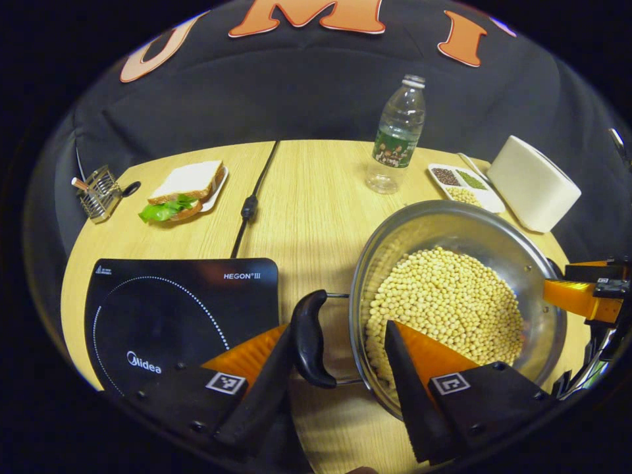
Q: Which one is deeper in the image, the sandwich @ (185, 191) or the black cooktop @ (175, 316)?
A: sandwich
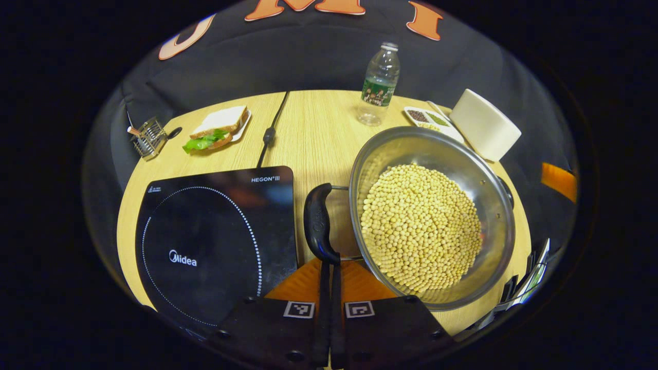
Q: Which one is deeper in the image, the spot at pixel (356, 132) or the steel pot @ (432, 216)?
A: spot at pixel (356, 132)
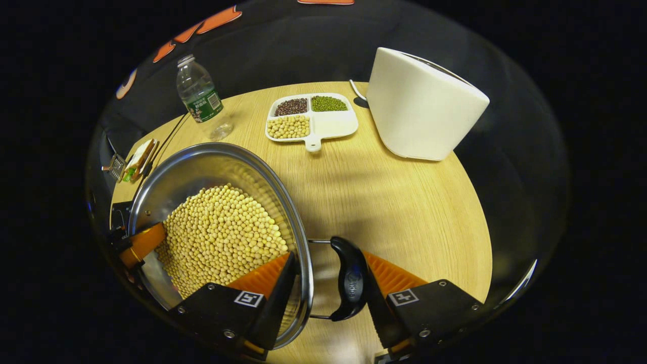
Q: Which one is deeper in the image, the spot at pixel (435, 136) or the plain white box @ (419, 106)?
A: spot at pixel (435, 136)
